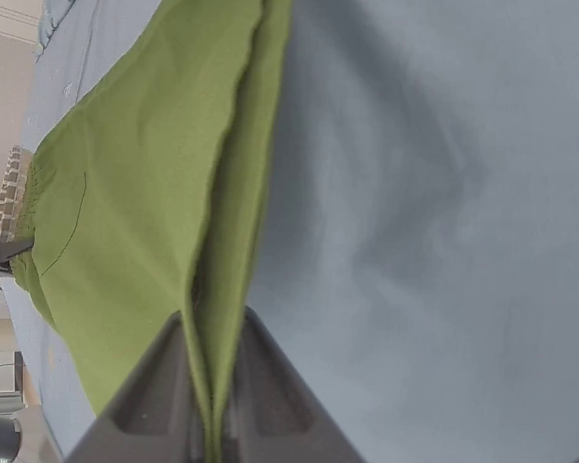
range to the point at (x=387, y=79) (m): 0.13
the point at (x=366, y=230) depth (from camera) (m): 0.14
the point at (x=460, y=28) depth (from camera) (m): 0.11
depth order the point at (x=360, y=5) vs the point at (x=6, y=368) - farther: point at (x=6, y=368)
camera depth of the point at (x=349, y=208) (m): 0.15
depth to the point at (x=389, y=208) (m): 0.14
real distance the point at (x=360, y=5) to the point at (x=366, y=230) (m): 0.11
